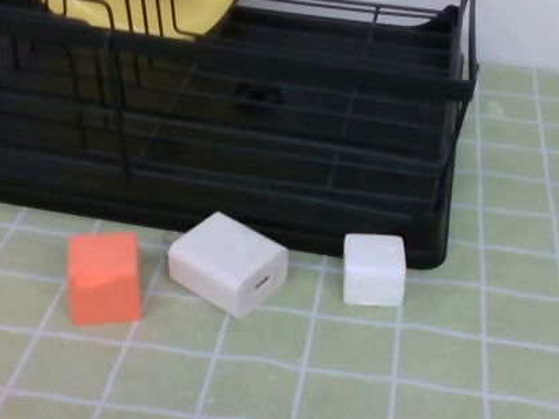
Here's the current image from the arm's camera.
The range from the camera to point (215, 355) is 44.9 cm.
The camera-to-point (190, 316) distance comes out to 47.0 cm.
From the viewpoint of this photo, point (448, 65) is 68.4 cm away.
